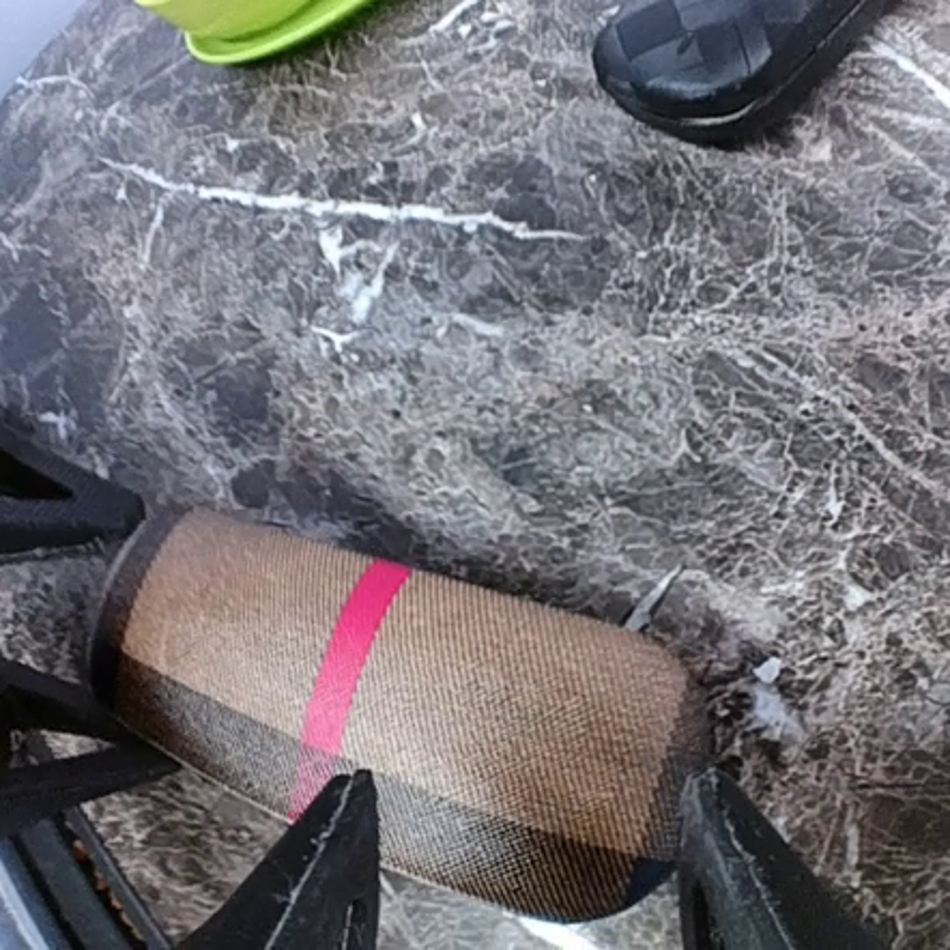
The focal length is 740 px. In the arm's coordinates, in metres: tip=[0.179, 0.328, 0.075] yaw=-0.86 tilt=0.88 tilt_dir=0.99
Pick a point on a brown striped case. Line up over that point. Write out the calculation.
Brown striped case: pixel (529, 736)
Where the gripper would land: (575, 793)
Error right in the image: about -0.008 m
Error up in the image: about 0.011 m
Image right, in the arm's axes = (cos(yaw), sin(yaw)) = (cos(-0.86), sin(-0.86)) = (0.652, -0.758)
Image up, in the arm's axes = (-sin(yaw), cos(yaw)) = (0.758, 0.652)
Move = error right * image right + error up * image up = -0.008 * (0.652, -0.758) + 0.011 * (0.758, 0.652) = (0.003, 0.013) m
New position = tip + move = (0.179, 0.328) + (0.003, 0.013) = (0.182, 0.341) m
Length of the move = sqrt(0.003^2 + 0.013^2) = 0.013 m
Lined up to begin with (within 0.02 m)? 0.013 < 0.02, so yes
